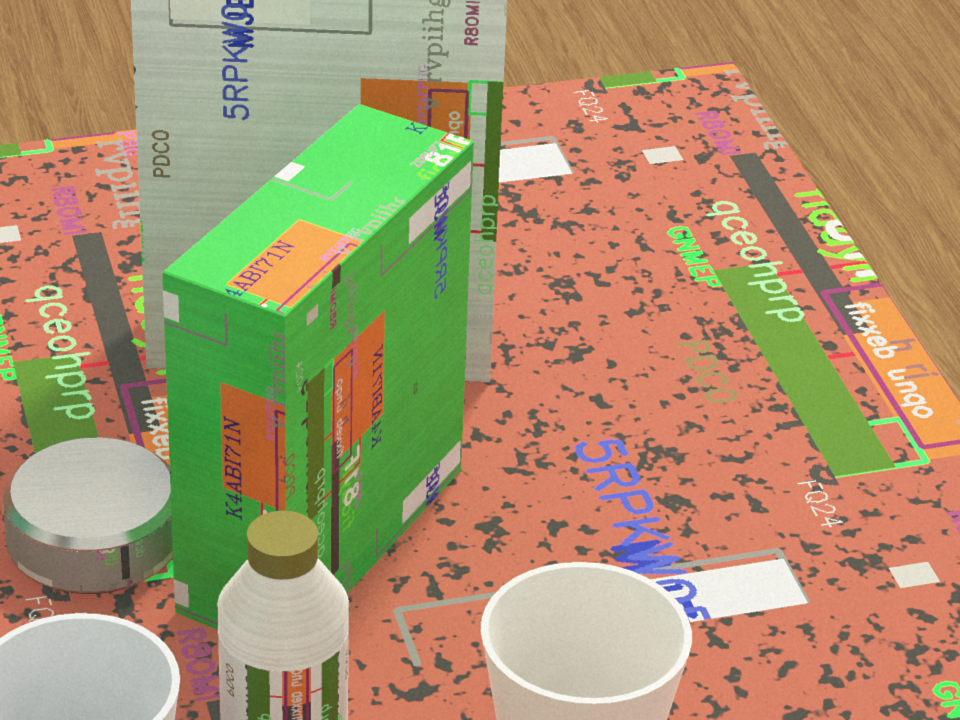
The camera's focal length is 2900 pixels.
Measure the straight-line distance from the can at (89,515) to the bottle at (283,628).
About 0.19 meters apart.
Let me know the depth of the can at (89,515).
Its depth is about 1.38 meters.
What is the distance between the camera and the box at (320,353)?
The depth is 1.28 meters.
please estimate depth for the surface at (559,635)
Around 1.30 meters.
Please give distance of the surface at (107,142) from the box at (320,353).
Roughly 0.47 meters.
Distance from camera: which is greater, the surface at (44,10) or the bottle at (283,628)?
The surface at (44,10).
